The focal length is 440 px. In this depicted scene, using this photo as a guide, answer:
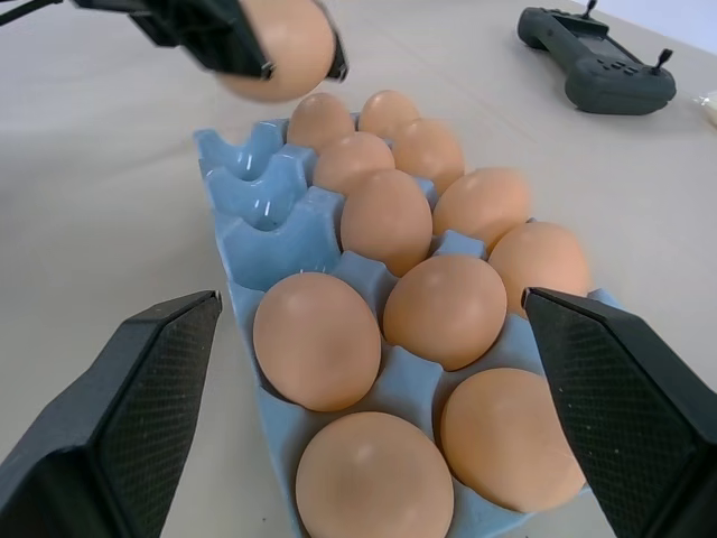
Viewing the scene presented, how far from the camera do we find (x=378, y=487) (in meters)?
0.11

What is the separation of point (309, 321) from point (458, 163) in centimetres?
13.9

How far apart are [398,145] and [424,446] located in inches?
6.45

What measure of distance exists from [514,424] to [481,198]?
0.349 feet

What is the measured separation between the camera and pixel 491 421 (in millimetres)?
127

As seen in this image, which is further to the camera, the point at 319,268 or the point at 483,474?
the point at 319,268

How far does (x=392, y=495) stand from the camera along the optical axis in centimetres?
10.9

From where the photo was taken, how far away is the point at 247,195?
228 mm

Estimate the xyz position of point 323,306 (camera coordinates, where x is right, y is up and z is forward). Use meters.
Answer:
(-0.010, -0.013, 0.141)

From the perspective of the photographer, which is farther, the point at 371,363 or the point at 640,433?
the point at 371,363

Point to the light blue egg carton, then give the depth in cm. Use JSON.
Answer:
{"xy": [270, 240], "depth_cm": 19.9}

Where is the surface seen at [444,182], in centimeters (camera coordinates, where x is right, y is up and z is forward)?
(4.6, 4.4, 22.8)

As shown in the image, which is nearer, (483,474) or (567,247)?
(483,474)

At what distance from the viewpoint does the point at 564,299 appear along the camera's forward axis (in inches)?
3.43

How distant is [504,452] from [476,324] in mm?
42

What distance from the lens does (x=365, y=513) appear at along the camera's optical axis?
0.11 metres

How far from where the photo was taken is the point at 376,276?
171mm

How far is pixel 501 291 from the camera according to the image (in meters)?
0.15
